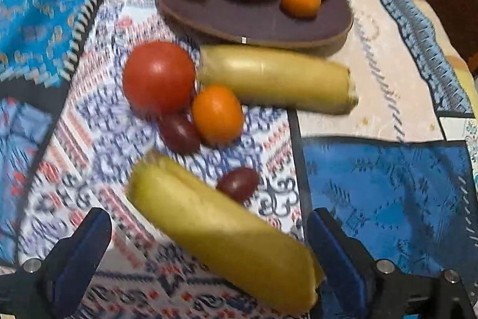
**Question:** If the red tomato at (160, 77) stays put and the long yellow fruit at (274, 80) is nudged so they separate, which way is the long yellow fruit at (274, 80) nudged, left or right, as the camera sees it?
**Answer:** Right.

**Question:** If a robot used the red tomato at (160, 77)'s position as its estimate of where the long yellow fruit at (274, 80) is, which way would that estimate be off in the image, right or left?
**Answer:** Left.

